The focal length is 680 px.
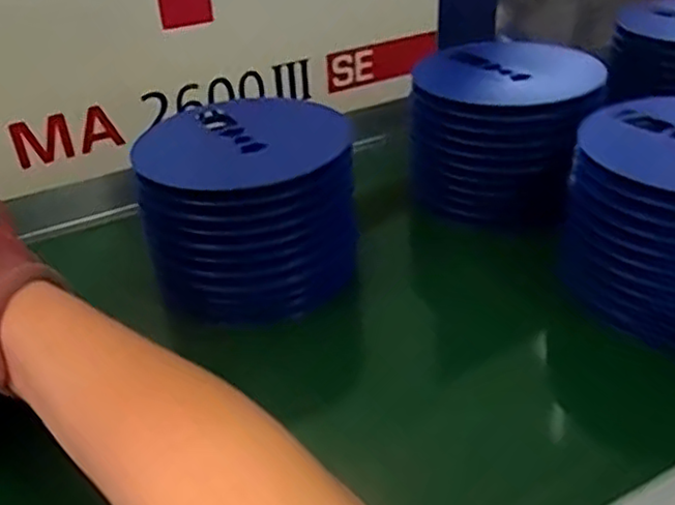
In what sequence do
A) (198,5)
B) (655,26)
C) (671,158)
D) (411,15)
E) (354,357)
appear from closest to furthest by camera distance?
(671,158) → (354,357) → (655,26) → (198,5) → (411,15)

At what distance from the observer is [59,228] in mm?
669

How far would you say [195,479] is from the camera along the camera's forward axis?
0.287 metres

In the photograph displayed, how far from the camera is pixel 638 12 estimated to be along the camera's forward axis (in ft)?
2.480

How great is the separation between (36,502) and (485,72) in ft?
1.836

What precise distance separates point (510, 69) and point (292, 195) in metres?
0.278

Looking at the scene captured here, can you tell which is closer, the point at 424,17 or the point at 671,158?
the point at 671,158

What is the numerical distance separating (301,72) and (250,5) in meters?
0.120

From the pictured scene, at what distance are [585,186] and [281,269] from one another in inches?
9.37

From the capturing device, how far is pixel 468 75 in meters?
0.648

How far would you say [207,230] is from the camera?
1.632 ft

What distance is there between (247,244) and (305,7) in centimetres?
52.1

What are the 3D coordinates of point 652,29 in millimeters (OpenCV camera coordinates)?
(339, -240, 728)

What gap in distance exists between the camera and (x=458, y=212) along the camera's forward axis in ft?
2.142

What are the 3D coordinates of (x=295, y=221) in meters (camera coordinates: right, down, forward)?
(-0.031, -0.023, 0.504)

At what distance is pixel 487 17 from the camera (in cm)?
111.2

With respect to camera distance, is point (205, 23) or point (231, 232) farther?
point (205, 23)

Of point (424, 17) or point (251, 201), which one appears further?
point (424, 17)

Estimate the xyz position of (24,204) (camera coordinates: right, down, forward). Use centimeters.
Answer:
(-29.5, -4.5, 63.8)

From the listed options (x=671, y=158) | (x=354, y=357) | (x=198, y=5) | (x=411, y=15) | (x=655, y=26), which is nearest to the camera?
(x=671, y=158)

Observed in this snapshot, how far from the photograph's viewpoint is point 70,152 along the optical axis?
2.687 feet

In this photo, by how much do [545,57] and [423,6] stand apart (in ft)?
1.316

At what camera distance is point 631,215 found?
1.554ft
